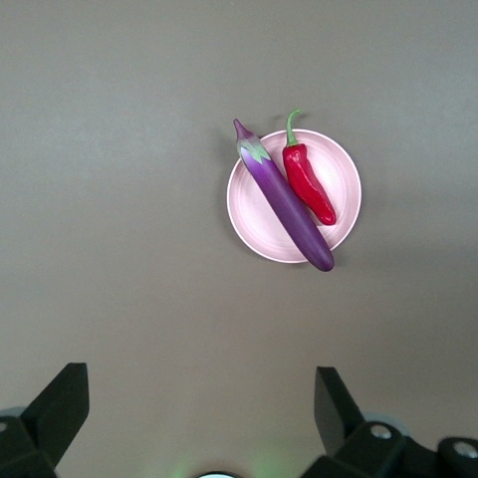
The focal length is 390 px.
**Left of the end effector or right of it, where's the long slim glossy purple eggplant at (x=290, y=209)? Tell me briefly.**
Right, no doubt.

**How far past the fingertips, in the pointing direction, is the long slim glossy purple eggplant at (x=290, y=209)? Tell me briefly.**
Estimated 15.5 in.

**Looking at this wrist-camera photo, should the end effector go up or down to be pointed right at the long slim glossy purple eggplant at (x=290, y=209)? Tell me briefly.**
That's a move up.

